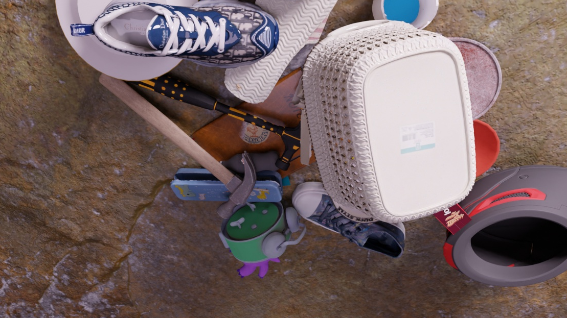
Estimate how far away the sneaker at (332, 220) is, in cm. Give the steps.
Edges: (294, 190), (404, 246)
True span across the view ≈ 23.0 cm
Span in the image = √((404 − 294)² + (246 − 190)²) = 123 px
Focal length ≈ 470 px
Distance = focal length × true span / span in the image = 470 × 23.0 / 123 = 87.9 cm
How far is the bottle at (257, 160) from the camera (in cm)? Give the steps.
Edges: (221, 162), (278, 157)
True span across the view ≈ 10.1 cm
Span in the image = √((278 − 221)² + (162 − 157)²) = 57 px
Distance = focal length × true span / span in the image = 470 × 10.1 / 57 = 83.3 cm
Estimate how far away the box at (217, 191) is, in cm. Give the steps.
Edges: (170, 183), (282, 187)
True span across the view ≈ 20.6 cm
Span in the image = √((282 − 170)² + (187 − 183)²) = 112 px
Distance = focal length × true span / span in the image = 470 × 20.6 / 112 = 86.4 cm
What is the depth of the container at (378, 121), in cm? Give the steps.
Edges: (388, 20), (388, 222)
True span across the view ≈ 24.9 cm
Span in the image = 222 − 20 = 202 px
Distance = focal length × true span / span in the image = 470 × 24.9 / 202 = 57.9 cm
